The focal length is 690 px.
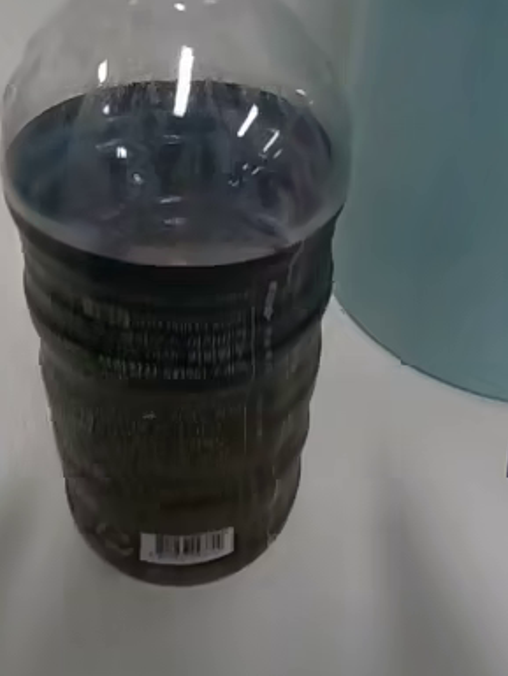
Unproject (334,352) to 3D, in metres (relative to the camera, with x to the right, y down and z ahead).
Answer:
(0.032, 0.005, 0.272)

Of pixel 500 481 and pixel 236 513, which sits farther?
pixel 500 481

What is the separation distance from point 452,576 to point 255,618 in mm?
58

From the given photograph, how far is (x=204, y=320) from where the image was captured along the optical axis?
0.415ft

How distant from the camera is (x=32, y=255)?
0.426 ft

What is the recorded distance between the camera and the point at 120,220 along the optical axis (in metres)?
0.113

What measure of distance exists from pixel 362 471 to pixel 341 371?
0.045 meters

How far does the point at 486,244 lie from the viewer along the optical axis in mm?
212

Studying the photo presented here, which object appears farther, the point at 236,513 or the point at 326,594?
the point at 326,594

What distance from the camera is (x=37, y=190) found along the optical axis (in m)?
0.118

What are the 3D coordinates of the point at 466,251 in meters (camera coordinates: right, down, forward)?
(0.068, -0.028, 0.218)

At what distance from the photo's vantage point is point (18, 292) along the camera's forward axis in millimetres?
283

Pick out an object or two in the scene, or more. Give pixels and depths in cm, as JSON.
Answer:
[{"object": "PET bottle", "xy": [173, 199], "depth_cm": 11.2}]

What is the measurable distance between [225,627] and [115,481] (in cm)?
5.6

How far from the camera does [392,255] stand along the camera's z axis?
24.1cm

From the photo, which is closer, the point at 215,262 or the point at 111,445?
the point at 215,262

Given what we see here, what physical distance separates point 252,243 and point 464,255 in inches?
4.82

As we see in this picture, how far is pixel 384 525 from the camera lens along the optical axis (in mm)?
217
